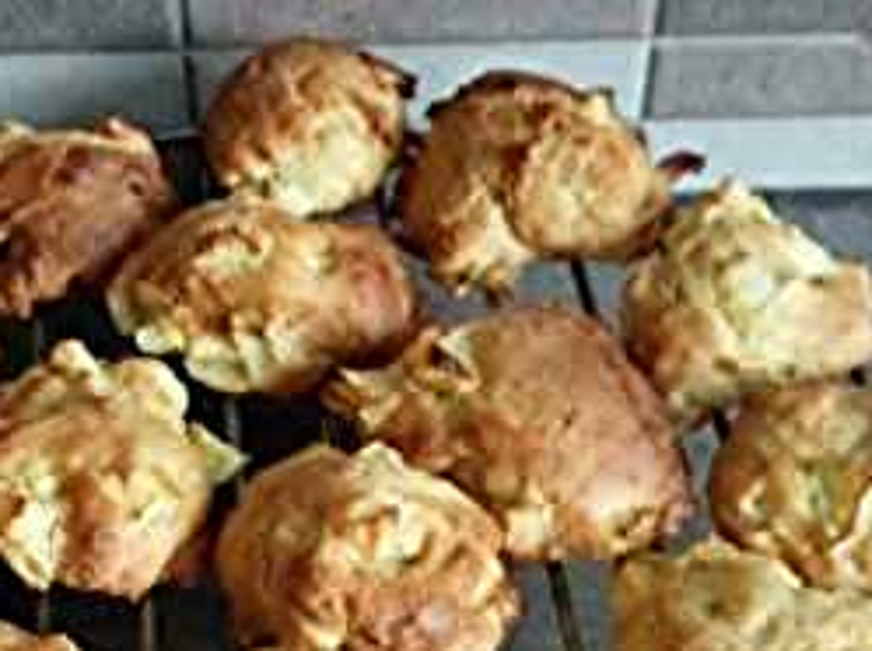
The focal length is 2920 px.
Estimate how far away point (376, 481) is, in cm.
63.4
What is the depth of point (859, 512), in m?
0.64
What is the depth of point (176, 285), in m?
0.68
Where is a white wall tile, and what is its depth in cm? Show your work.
Location: (481, 61)
Edges: (194, 68), (646, 68)
Span in the image = 646 - 194 = 452 px
Real span: about 12.0 cm
Distance = focal length * real span / span in the image = 2920 * 12.0 / 452 = 77.5 cm
